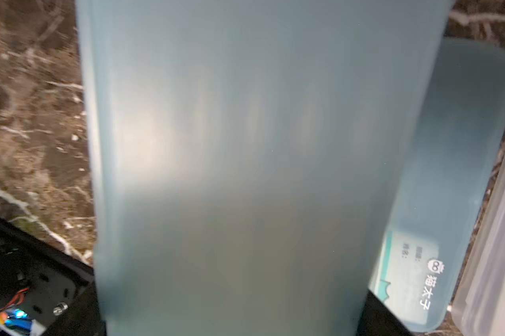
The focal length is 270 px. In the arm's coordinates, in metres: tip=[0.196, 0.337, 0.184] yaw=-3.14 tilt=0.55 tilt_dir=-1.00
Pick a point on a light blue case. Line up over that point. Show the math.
Light blue case: pixel (473, 82)
Going straight down, the gripper lands at: (278, 190)
Gap right in the picture ≈ 0.146 m
Gap up in the picture ≈ 0.088 m
Picture right, in the arm's axes = (cos(yaw), sin(yaw)) = (cos(-3.14), sin(-3.14)) = (-1.000, -0.002)
Picture up, in the arm's axes = (-sin(yaw), cos(yaw)) = (0.002, -1.000)
Move = gap right × picture right + gap up × picture up = 0.146 × (-1.000, -0.002) + 0.088 × (0.002, -1.000) = (-0.146, -0.088) m
Goal = tip + move = (0.196, 0.337) + (-0.146, -0.088) = (0.050, 0.249) m
Distance to move = √((-0.146)² + (-0.088)²) = 0.170 m
Already lined up (within 0.02 m)? 0.170 ≥ 0.02, so no
